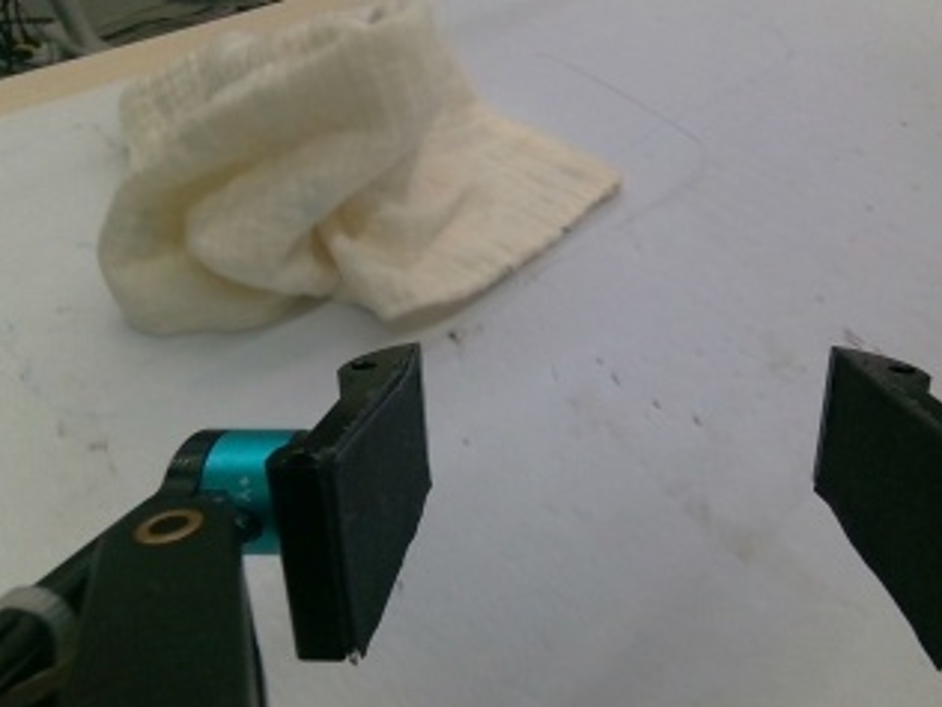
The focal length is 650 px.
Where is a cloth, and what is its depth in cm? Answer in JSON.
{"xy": [329, 180], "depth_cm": 20.1}
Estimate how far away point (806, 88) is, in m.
0.36
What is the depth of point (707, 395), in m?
0.22
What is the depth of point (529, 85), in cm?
34.2
